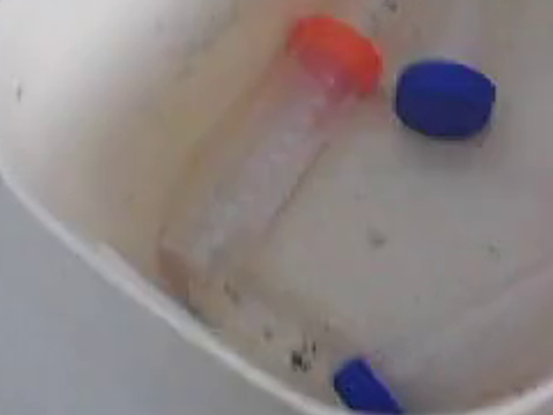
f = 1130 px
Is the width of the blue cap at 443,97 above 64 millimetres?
no

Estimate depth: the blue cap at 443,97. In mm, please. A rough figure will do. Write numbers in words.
three hundred ninety millimetres

